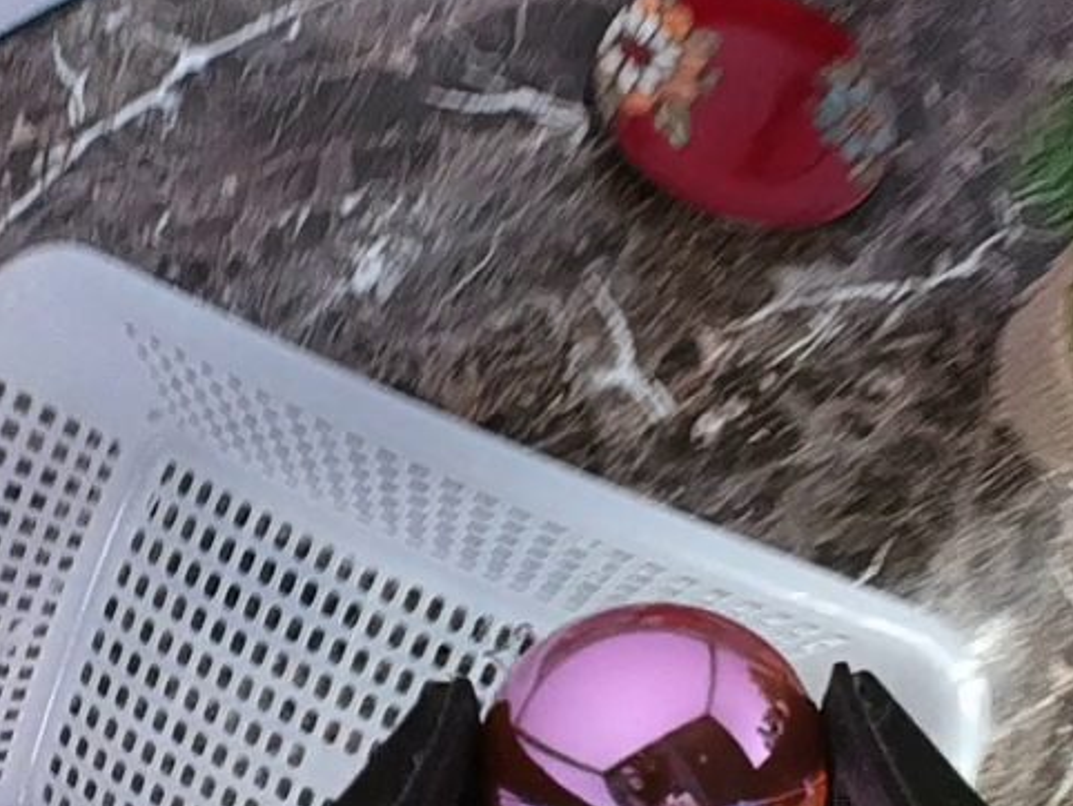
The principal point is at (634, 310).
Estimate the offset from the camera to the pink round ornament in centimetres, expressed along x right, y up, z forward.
(0.2, -4.5, 7.5)
